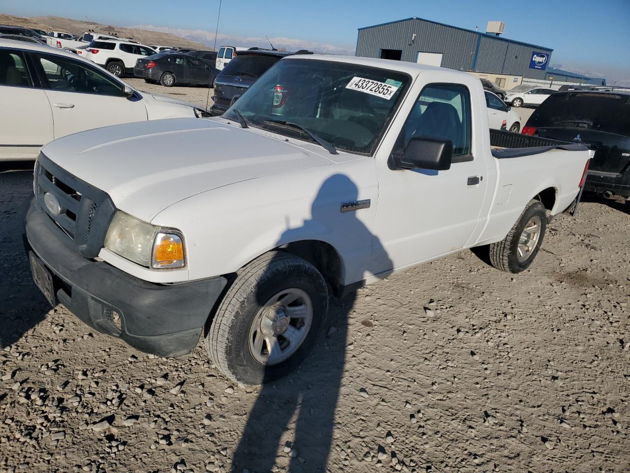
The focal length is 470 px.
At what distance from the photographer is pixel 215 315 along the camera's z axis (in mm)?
2625

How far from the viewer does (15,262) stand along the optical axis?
3977mm

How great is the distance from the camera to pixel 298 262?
2.77 m

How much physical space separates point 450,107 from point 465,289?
1897mm

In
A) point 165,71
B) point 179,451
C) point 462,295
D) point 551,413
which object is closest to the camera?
point 179,451

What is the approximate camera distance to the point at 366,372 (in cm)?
325

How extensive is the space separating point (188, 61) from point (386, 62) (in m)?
19.6

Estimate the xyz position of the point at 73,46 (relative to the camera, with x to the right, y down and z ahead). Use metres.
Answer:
(-11.79, -9.24, 23.02)

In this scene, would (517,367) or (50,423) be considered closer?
(50,423)

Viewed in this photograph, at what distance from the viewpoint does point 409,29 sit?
140 ft

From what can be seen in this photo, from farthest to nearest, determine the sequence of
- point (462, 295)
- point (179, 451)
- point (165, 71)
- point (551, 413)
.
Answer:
point (165, 71) → point (462, 295) → point (551, 413) → point (179, 451)

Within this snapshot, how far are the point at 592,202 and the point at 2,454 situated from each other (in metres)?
9.67

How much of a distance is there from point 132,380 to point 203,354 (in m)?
0.48

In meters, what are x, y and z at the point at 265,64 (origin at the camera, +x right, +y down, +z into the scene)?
(-1.10, -3.84, 10.55)

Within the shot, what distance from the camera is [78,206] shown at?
258 cm

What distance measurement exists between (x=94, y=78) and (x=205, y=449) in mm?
5797

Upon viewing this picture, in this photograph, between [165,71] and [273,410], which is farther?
[165,71]

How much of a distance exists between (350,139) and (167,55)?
64.6ft

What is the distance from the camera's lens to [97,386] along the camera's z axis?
2793mm

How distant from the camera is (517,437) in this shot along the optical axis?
2857mm

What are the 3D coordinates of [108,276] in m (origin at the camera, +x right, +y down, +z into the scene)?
(-1.05, 0.20, 2.39)

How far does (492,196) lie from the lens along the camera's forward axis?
13.4ft
